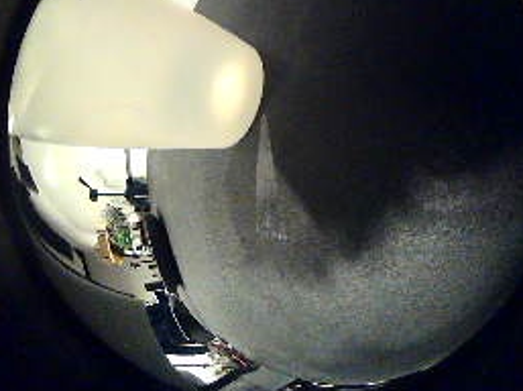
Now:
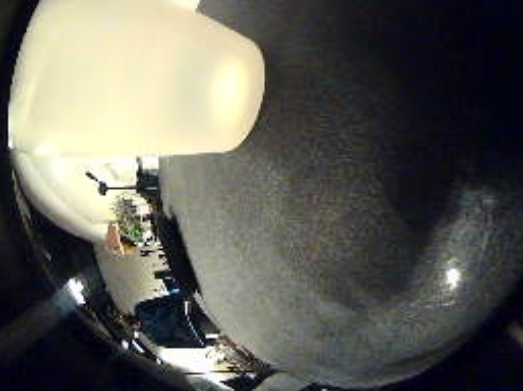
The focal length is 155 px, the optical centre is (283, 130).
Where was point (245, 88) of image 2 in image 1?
on the gripper
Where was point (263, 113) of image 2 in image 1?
on the gripper
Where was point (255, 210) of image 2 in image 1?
[200, 182]
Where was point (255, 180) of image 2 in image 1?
[200, 164]
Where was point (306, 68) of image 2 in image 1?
on the gripper
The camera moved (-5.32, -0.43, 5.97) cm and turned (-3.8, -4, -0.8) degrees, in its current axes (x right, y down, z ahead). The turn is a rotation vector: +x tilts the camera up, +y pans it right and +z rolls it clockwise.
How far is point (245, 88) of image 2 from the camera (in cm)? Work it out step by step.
In image 1: it moves with the camera, so can't triangulate
Depth by eye ≈ 7.1 cm
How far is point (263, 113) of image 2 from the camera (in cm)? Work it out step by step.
In image 1: it moves with the camera, so can't triangulate
Depth by eye ≈ 7.9 cm
